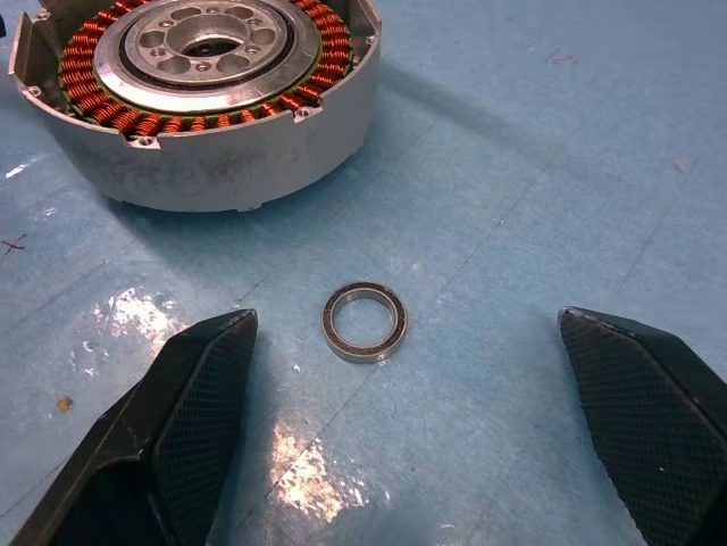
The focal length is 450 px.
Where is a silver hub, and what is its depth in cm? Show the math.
Position in the image: (175, 56)
Edge pixels: (94, 57), (315, 57)
Apparent size = 315 − 94 = 221 px
Physical size ≈ 6.1 cm
Depth = focal length × physical size / apparent size = 450 × 6.1 / 221 = 12.4 cm
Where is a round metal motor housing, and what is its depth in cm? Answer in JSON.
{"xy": [239, 167], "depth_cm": 11.0}
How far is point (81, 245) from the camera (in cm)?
12.3
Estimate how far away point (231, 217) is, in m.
0.129
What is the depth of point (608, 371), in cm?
8.1
